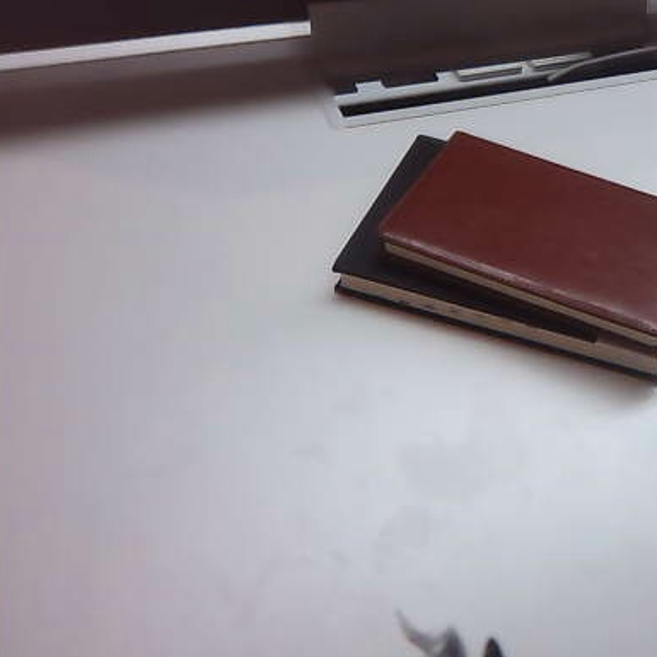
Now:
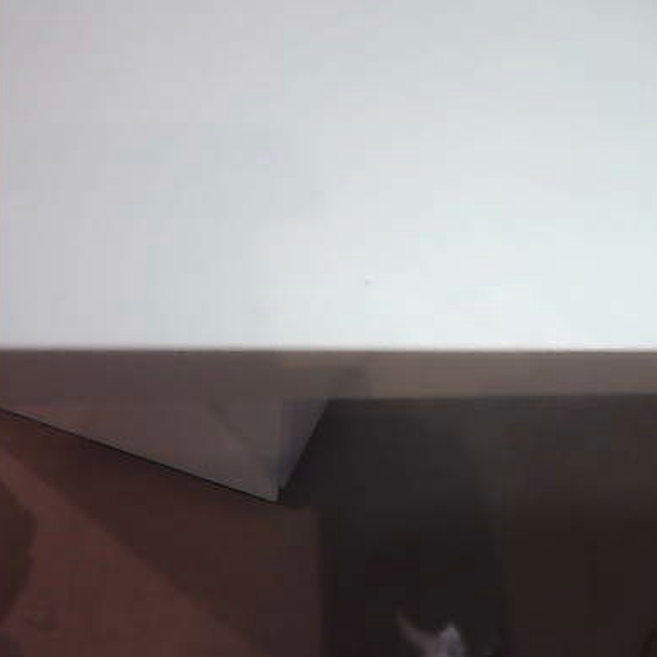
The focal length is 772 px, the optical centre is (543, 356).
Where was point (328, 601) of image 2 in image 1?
out of view
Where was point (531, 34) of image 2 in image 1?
[402, 495]
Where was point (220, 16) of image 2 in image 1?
[180, 608]
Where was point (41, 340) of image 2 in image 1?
out of view
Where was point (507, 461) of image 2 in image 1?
hidden
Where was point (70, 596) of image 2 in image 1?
out of view
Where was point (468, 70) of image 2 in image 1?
[363, 566]
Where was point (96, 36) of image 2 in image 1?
out of view
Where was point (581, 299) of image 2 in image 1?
out of view
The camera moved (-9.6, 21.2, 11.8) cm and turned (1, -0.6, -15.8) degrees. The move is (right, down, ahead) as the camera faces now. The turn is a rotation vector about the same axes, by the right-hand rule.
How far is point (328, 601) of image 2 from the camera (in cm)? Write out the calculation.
Match in image 1: out of view, so can't triangulate
Estimated depth ~ 91.3 cm
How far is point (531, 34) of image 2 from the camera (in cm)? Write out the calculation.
Match in image 1: (402, 495)
Lens distortion: small
Without the rotation = (402, 495) rotated by (-1, 0.6, 15.8) degrees = (375, 466)
Parallax in y = 466 - 34 = 432 px
Pixels from centre = 466 - 356 = 110 px
Depth = (focal length * move down - pixels from centre * move ahead) / parallax = (772 * 21.2 - 110 * 11.8) / 432 = (16366.4 - 1298) / 432 = 15068.4 / 432 = 34.9 cm
